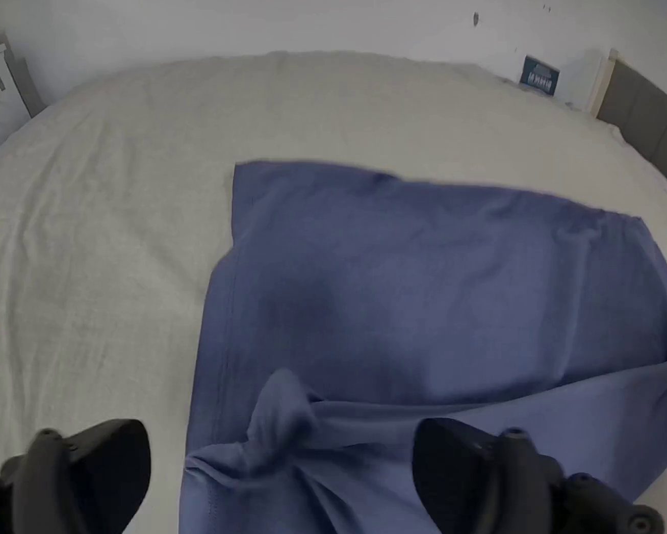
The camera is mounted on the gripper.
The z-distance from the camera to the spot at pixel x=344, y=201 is 23.7 cm.
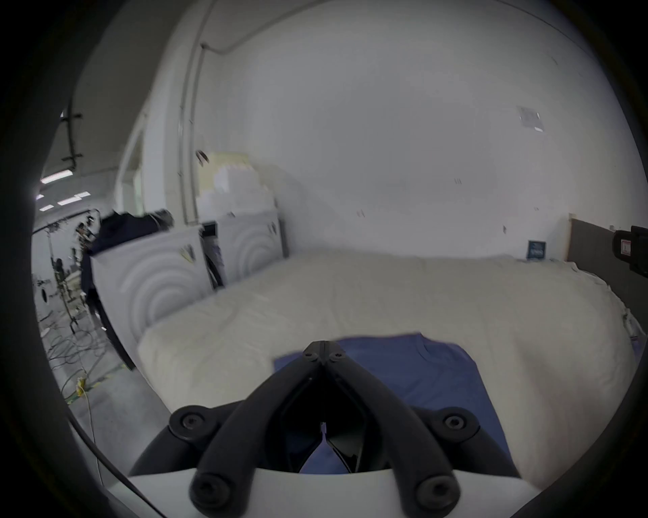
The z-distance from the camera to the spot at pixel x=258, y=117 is 131.2 cm.
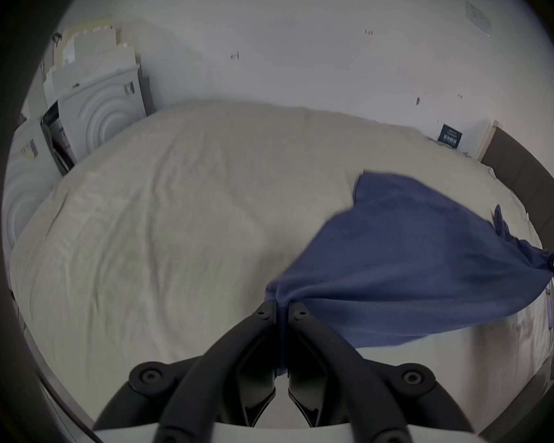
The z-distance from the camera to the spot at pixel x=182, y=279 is 19.7 cm.
